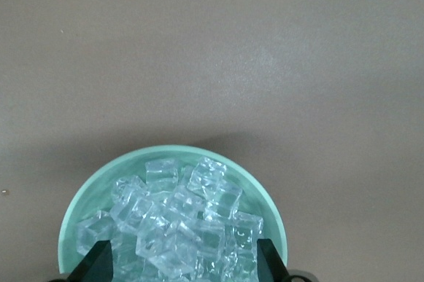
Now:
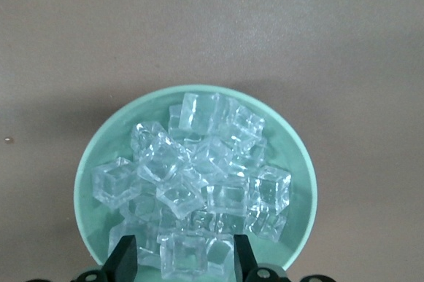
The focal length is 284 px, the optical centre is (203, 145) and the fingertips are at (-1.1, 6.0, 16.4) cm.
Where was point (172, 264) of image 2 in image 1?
out of view
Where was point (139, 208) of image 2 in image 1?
[121, 257]
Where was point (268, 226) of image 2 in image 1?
[246, 271]
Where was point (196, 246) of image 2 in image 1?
out of view
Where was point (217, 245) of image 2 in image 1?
out of view
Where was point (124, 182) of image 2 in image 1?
[106, 234]
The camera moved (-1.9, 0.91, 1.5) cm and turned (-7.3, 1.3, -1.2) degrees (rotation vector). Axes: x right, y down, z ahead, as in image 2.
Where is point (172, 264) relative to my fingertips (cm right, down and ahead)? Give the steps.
Match in image 1: out of view, so can't triangulate
Estimated depth: about 17.6 cm
Right of the camera = (x - centre x) * depth / focal length = (172 - 203) * 17.6 / 284 = -1.9 cm
Down from the camera = (y - centre y) * depth / focal length = (264 - 145) * 17.6 / 284 = 7.4 cm
From the fingertips = (right, down, depth) - fingertips = (-1.9, 7.4, 17.6) - (-1.1, 6.0, 16.4) = (-0.8, 1.4, 1.2) cm
Would closing now pinch that exact spot? maybe
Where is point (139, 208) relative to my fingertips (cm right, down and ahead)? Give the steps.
Match in image 1: (121, 257)
Lens distortion: small
Corrected for the turn = (121, 257) rotated by (7.3, -1.3, 1.2) degrees = (116, 216)
Shift in x = 116 - 139 = -23 px
Pixels from centre = 116 - 203 = -87 px
Depth = (focal length * move right - pixels from centre * move ahead) / shift = (284 * (-1.9) - (-87) * 1.5) / (-23) = (-539.6 - (-130.5)) / (-23) = -409.1 / (-23) = 17.8 cm
Right of the camera = (x - centre x) * depth / focal length = (139 - 203) * 17.8 / 284 = -4.0 cm
Down from the camera = (y - centre y) * depth / focal length = (208 - 145) * 17.8 / 284 = 3.9 cm
From the fingertips = (right, down, depth) - fingertips = (-4.0, 3.9, 17.8) - (-1.1, 6.0, 16.4) = (-2.9, -2.1, 1.4) cm
Would closing now pinch that exact spot? no
